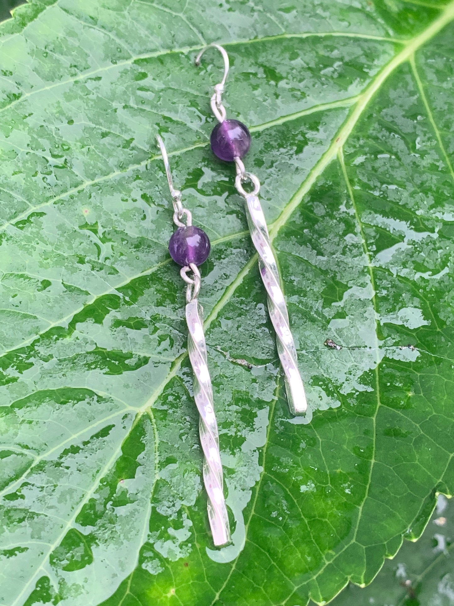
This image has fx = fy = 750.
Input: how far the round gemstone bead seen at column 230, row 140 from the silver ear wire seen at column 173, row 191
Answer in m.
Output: 0.012
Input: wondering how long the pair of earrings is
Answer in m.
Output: 0.076
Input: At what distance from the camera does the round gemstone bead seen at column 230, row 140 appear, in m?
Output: 0.121
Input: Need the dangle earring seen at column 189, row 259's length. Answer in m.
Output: 0.061
